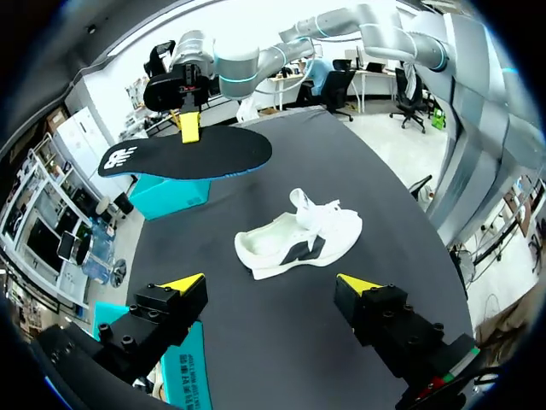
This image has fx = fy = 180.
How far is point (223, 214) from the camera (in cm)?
55.0
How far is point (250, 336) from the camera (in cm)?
31.0
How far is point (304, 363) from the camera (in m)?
0.25
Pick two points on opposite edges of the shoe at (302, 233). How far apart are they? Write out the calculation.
True size ≈ 24.1 cm
Edges: (252, 273), (339, 206)
Size in pixels = √((339 − 252)² + (273 − 206)²) = 110 px
